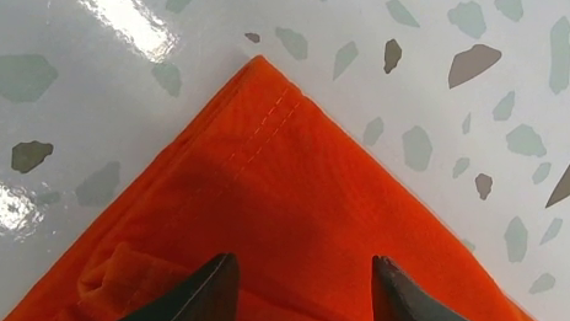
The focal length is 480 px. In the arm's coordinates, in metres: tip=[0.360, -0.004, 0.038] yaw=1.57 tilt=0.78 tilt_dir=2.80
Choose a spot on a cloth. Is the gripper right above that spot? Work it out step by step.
Cloth: at (263, 182)
Going straight down, the gripper lands at: (284, 247)
Gap right in the image ≈ -0.008 m
Gap up in the image ≈ 0.023 m
Image right, in the arm's axes = (cos(yaw), sin(yaw)) = (cos(1.57), sin(1.57)) = (0.001, 1.000)
Image up, in the arm's axes = (-sin(yaw), cos(yaw)) = (-1.000, 0.001)
Move = gap right × image right + gap up × image up = -0.008 × (0.001, 1.000) + 0.023 × (-1.000, 0.001) = (-0.023, -0.008) m
Goal = tip + move = (0.360, -0.004) + (-0.023, -0.008) = (0.337, -0.012) m
Distance to move = √((-0.023)² + (-0.008)²) = 0.024 m
Lined up (within 0.02 m)? 0.024 ≥ 0.02, so no
